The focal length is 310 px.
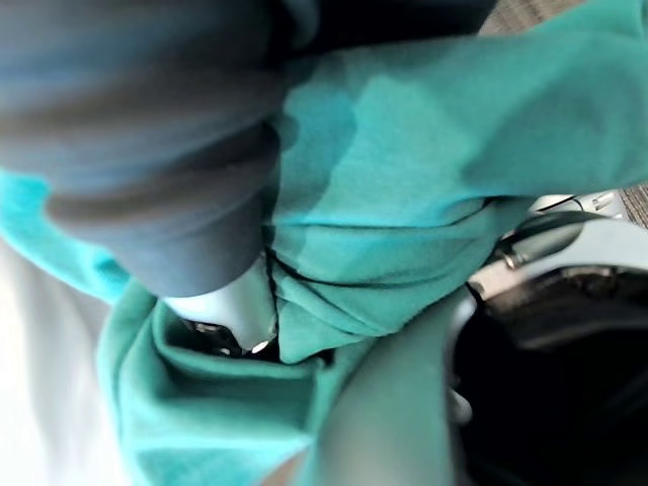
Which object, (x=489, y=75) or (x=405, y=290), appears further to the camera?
(x=405, y=290)

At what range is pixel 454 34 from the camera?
0.216 feet

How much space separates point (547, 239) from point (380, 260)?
56 millimetres

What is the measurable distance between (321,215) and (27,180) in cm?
9.9

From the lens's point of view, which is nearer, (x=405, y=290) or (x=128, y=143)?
(x=128, y=143)

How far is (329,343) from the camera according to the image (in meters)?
0.084

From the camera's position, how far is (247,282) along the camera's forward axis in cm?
7.4

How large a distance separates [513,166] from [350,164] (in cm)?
3.4

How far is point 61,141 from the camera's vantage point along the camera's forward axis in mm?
44

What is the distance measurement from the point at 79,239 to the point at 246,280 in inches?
1.32

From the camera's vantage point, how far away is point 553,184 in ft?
0.217

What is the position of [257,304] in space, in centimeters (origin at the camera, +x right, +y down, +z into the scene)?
(-1.5, 1.3, 7.8)

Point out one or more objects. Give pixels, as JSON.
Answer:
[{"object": "green cloth", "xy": [405, 201]}]

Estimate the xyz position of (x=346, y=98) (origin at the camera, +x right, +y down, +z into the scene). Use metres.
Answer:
(0.006, -0.031, 0.060)

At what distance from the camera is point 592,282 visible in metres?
0.091

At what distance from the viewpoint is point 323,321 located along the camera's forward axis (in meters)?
0.082

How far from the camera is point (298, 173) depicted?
2.66 inches
